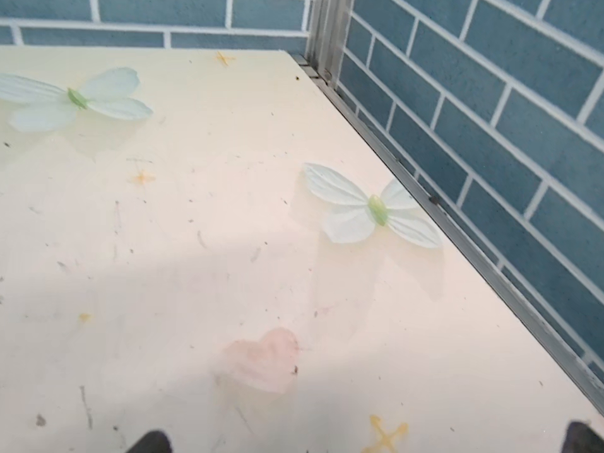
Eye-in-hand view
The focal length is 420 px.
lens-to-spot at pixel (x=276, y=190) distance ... 31.2 cm.
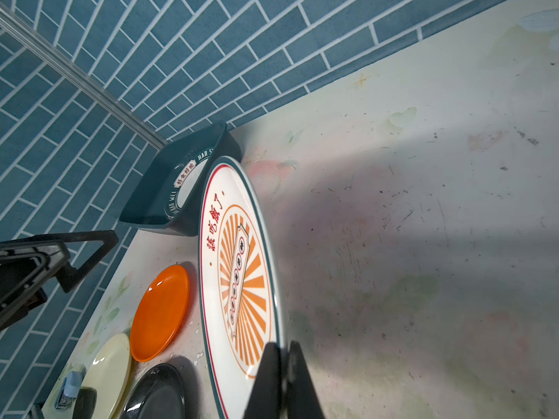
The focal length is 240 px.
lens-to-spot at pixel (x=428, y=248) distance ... 22.4 cm.
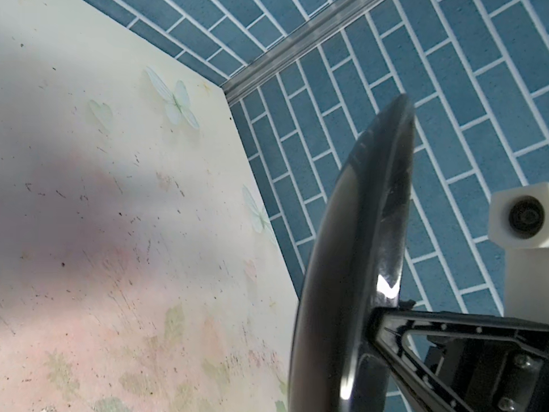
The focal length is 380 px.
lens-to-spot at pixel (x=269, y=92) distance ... 82.8 cm.
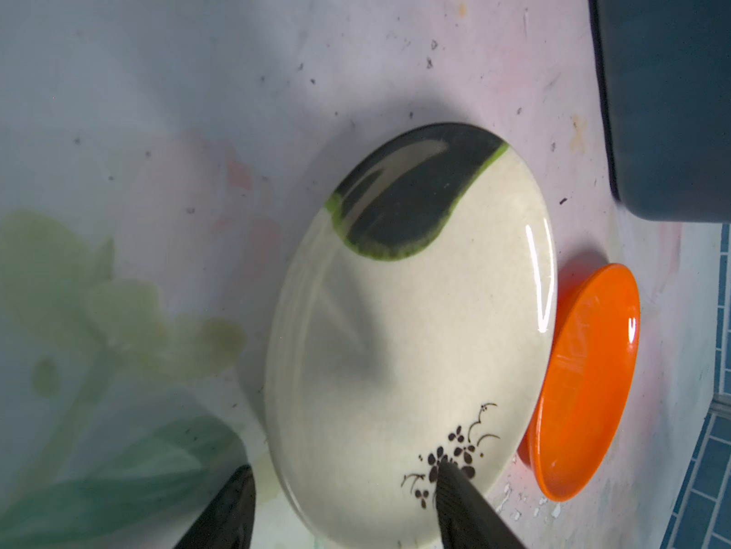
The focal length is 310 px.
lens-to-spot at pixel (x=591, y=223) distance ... 22.0 cm.
